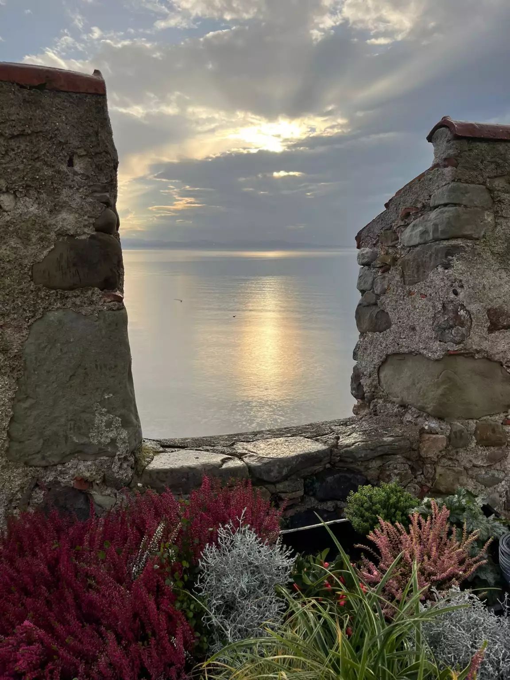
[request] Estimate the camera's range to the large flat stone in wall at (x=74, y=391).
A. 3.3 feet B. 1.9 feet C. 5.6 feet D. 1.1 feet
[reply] C.
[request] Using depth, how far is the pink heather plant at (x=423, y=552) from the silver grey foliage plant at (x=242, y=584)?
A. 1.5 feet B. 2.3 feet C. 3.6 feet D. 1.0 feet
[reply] A.
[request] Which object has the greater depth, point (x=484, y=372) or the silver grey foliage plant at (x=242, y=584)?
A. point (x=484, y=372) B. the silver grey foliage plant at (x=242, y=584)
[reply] A.
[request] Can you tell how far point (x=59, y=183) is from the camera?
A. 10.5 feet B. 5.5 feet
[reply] B.
